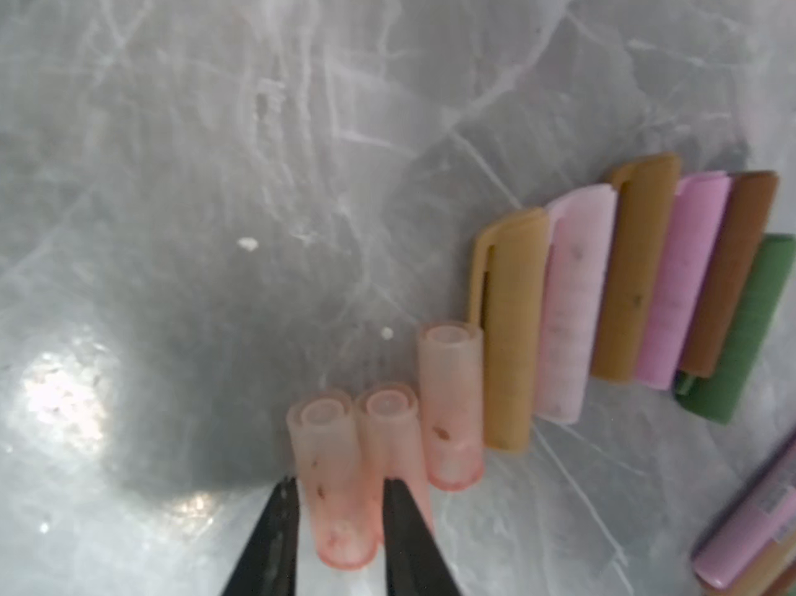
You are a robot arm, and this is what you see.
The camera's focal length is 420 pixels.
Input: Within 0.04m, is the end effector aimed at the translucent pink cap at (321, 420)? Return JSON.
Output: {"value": true}
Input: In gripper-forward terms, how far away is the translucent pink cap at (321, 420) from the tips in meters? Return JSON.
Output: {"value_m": 0.006}
